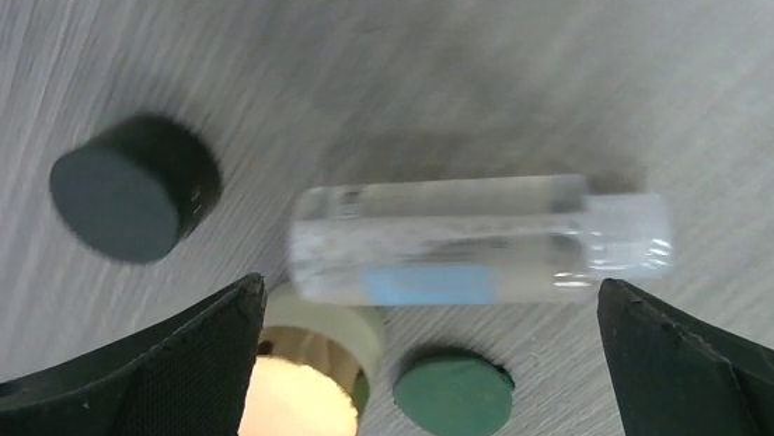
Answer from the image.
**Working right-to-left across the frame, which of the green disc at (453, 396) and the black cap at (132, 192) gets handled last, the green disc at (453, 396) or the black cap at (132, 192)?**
the black cap

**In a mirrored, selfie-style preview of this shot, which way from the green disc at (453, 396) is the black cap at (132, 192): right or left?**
right

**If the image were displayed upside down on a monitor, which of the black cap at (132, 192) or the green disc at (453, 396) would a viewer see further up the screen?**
the green disc

